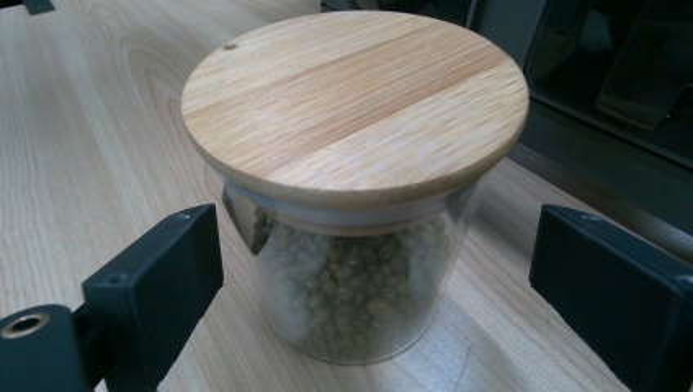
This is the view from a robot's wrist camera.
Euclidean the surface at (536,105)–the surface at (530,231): 6.3cm
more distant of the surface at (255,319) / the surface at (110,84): The surface at (110,84)
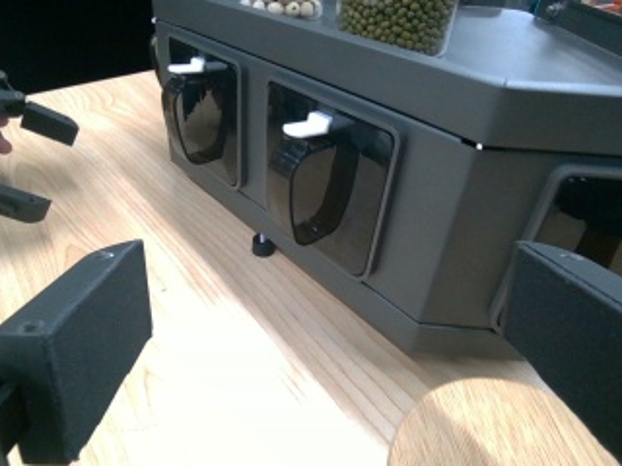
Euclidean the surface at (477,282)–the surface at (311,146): 9.3cm
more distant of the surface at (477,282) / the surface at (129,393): The surface at (129,393)
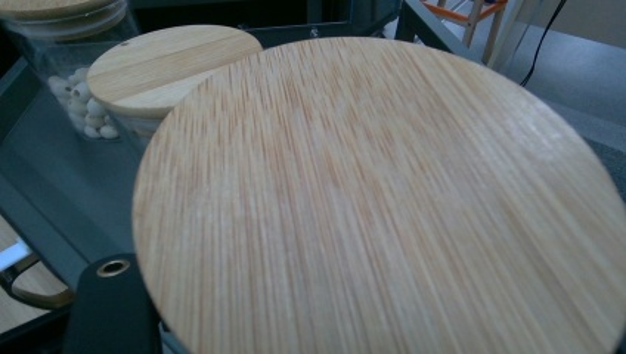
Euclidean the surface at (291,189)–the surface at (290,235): 0.8cm
